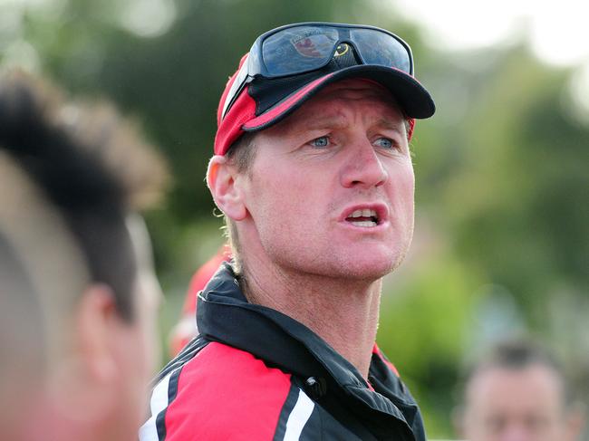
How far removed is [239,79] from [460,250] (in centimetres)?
6976

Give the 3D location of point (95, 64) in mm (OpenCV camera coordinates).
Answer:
(-4470, -3503, 45000)

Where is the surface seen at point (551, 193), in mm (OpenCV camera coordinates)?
(9830, -1040, 76625)

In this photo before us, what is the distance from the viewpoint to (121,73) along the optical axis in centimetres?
4453

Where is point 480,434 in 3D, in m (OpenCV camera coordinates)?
(1.09, 1.25, 11.70)

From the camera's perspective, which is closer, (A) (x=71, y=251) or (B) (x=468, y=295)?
(A) (x=71, y=251)

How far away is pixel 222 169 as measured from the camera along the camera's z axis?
268 inches

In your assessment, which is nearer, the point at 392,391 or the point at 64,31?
the point at 392,391

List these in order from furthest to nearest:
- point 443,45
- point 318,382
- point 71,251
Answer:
point 443,45
point 318,382
point 71,251

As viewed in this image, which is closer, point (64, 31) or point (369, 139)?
point (369, 139)

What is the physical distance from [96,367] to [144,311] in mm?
383

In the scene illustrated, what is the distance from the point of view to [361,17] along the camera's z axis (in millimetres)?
50031

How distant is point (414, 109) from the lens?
667 cm

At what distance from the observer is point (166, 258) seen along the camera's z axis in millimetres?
44562

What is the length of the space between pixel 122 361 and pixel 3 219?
39 cm

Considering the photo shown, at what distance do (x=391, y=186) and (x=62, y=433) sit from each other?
122 inches

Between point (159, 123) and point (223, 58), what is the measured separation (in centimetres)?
242

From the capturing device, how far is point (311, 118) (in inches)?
250

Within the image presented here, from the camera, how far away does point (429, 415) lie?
31.3 meters

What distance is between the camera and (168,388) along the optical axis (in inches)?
234

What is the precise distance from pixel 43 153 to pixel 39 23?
139 feet

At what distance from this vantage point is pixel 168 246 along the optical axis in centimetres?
4500

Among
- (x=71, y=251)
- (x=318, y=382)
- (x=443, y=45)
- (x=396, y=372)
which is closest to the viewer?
(x=71, y=251)
